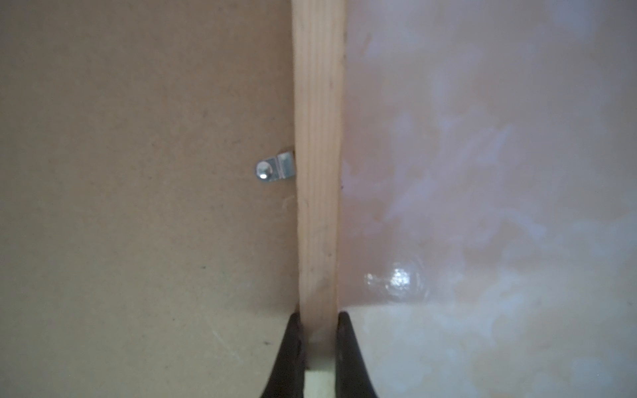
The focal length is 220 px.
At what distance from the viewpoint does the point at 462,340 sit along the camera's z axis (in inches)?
4.00

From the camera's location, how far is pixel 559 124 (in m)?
0.075

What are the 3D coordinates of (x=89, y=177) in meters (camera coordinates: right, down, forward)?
(-0.097, -0.009, 0.095)

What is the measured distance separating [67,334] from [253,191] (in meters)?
0.137

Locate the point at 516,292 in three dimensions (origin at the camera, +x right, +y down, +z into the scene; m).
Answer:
(0.083, 0.036, 0.093)

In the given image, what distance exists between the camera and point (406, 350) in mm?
106

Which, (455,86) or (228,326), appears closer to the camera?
(455,86)

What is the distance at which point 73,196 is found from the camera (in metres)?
0.098

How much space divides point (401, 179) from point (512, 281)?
0.062 metres

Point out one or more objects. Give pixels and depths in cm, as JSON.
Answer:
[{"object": "beige marbled table", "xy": [483, 172], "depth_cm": 8.1}]

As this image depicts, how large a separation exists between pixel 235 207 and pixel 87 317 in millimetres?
106

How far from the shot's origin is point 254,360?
11.6cm

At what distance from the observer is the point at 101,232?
0.335 ft

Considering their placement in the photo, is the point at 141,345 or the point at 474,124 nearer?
the point at 474,124

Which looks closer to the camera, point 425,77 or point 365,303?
point 425,77

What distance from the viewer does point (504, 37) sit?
0.070 m

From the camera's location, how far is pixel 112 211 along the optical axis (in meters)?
0.099
